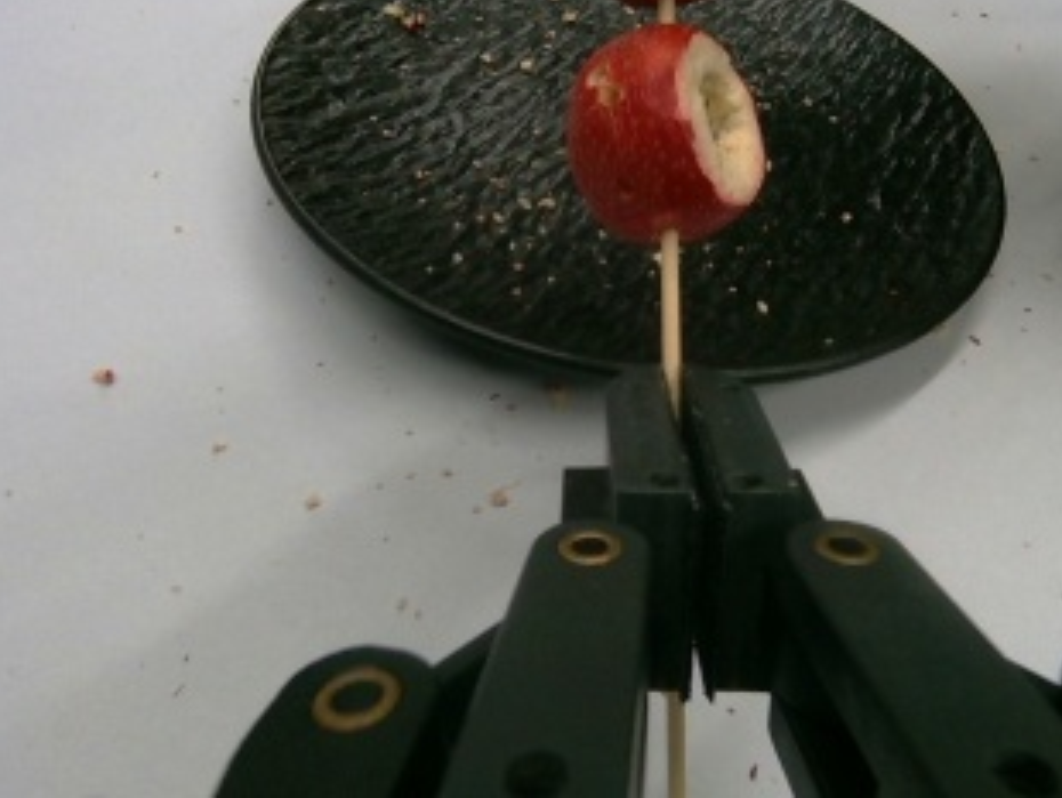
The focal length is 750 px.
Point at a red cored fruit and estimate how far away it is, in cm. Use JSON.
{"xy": [662, 135], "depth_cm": 8.3}
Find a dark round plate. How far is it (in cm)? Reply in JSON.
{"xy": [405, 107], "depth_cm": 20.9}
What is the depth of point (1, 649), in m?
0.125
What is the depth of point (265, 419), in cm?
15.8
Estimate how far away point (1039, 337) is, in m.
0.204
